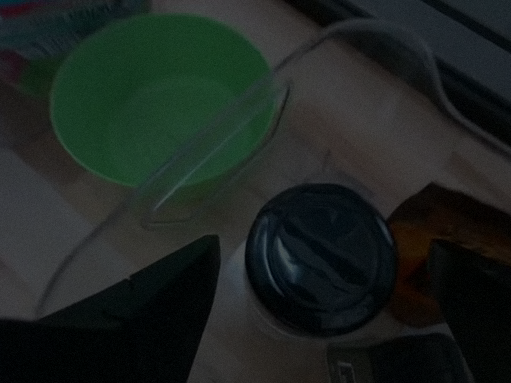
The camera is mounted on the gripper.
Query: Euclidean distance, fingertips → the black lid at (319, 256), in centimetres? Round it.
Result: 1
